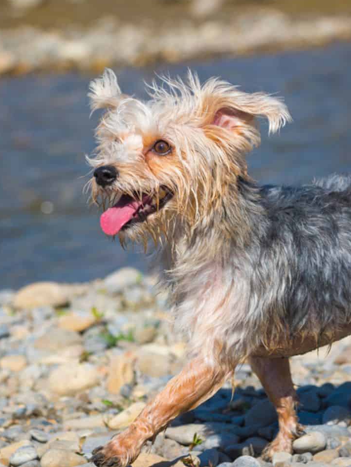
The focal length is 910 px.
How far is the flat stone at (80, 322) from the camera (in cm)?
764.1
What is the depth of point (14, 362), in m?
7.07
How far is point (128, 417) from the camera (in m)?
5.82
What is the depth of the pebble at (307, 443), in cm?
515.2
